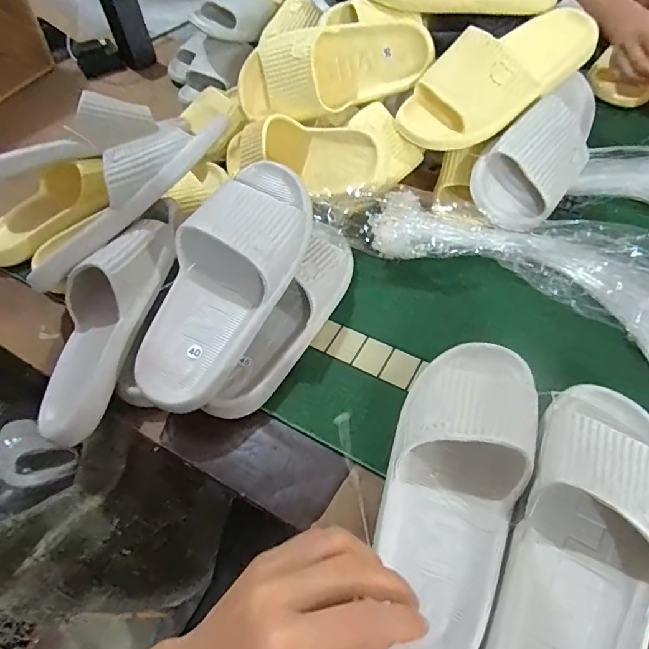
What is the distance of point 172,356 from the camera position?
0.427 meters

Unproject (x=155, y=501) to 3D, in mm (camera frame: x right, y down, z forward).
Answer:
(-238, 249, 680)

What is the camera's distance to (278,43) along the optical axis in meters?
0.578

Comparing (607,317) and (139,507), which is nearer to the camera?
(607,317)

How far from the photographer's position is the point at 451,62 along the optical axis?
542 mm

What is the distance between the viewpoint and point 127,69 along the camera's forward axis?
0.941m

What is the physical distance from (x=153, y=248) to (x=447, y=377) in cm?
31.2

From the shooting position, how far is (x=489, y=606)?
0.336 metres

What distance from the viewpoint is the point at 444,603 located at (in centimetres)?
34.1

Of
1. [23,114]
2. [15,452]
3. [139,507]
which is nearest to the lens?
[139,507]

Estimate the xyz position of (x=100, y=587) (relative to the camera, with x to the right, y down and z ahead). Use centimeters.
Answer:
(-28.7, 33.8, 62.4)

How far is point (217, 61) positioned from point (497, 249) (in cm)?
58.8

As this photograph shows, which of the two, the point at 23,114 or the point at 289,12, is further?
the point at 23,114

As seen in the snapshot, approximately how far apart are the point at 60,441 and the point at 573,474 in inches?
16.71

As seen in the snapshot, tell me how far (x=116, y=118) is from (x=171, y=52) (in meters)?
0.543

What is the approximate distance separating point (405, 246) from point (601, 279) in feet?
0.663

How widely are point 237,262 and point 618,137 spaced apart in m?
0.615

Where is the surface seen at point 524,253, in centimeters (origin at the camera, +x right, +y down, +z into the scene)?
(22.1, -7.9, 51.5)

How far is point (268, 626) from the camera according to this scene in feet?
0.736

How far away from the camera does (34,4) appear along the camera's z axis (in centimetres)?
132.8

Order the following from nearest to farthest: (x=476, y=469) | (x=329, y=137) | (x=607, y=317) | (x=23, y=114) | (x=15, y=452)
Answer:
(x=476, y=469) → (x=607, y=317) → (x=329, y=137) → (x=15, y=452) → (x=23, y=114)

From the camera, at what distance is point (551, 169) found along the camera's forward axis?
0.552 metres

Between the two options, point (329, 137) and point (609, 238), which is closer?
point (609, 238)
